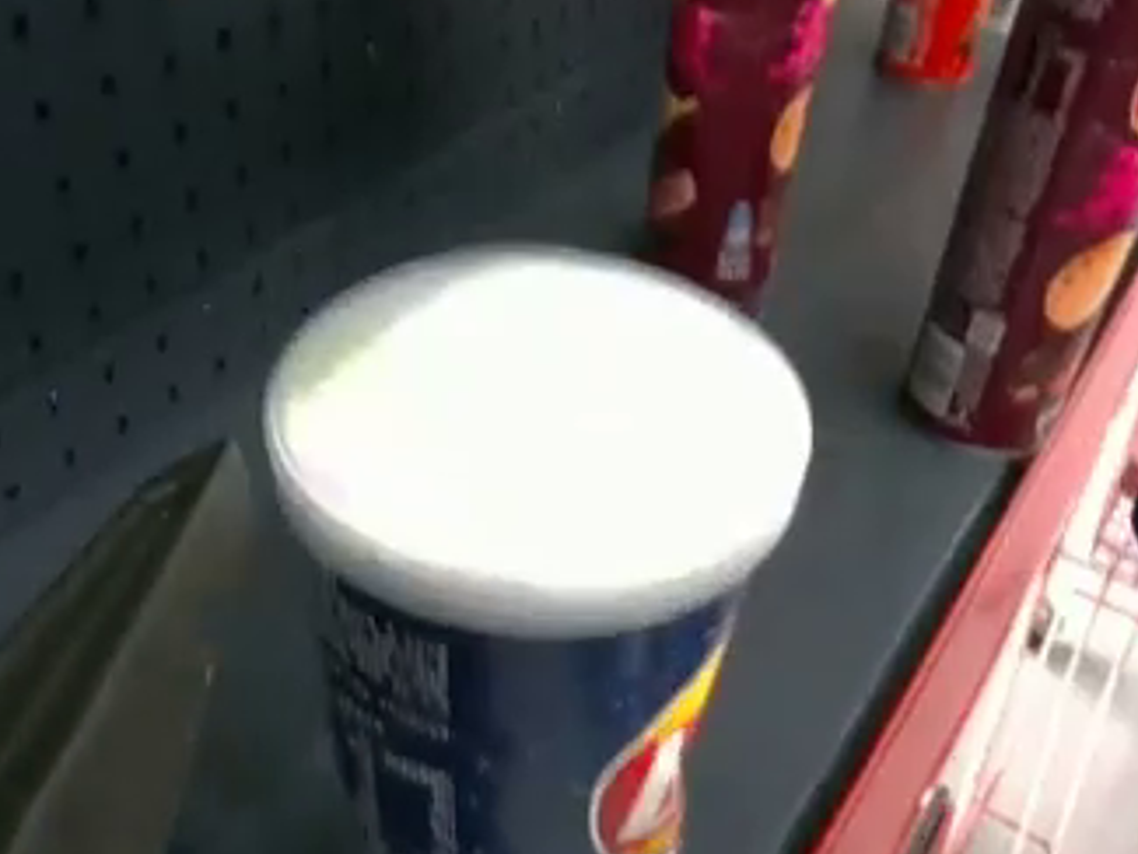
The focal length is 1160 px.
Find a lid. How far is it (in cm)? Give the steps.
Location: (540, 414)
Edges: (271, 442), (810, 442)
Span in pixels = 810 - 271 = 539 px
Actual span ≈ 6.9 cm
Distance = focal length × actual span / span in pixels = 1160 × 6.9 / 539 = 14.8 cm
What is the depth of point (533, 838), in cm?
16.9
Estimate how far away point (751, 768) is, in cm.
36.7
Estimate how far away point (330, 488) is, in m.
0.14
